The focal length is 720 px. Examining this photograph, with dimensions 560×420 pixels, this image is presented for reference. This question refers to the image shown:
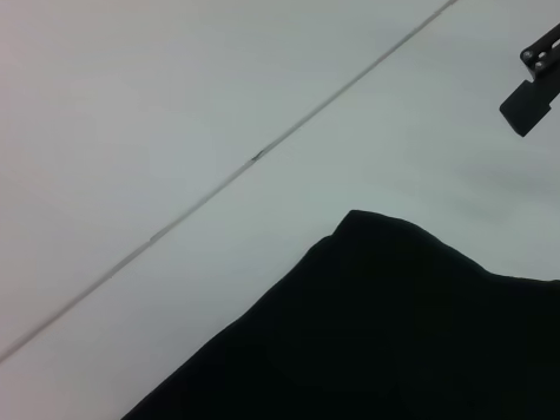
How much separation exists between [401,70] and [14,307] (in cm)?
39.0

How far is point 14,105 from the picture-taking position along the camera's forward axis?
0.581 metres

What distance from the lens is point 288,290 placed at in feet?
1.288

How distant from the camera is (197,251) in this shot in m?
0.432

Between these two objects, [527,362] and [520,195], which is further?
[520,195]

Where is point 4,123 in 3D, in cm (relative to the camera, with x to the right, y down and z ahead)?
(-21.0, -6.6, 55.8)

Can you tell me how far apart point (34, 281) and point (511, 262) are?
0.899ft

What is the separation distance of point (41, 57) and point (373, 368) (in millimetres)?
455

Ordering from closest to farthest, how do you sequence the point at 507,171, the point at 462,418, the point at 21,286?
the point at 462,418 → the point at 21,286 → the point at 507,171

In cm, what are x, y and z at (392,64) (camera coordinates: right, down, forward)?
(10.0, -13.0, 64.6)

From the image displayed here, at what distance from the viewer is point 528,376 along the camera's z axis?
0.334 metres

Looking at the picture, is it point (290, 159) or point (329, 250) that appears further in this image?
point (290, 159)

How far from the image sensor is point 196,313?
39.0 cm

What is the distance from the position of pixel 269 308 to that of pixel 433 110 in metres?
0.270

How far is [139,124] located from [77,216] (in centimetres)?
12.1

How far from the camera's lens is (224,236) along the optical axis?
44.3cm

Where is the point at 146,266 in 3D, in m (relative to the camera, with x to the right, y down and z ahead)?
(-0.078, 0.033, 0.422)

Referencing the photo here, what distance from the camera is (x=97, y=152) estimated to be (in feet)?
1.718

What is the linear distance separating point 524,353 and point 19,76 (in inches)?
18.73

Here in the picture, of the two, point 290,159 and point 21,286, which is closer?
point 21,286

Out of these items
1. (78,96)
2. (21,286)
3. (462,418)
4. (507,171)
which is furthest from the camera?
(78,96)

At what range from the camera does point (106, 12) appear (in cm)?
73.9

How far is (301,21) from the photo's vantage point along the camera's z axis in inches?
28.50
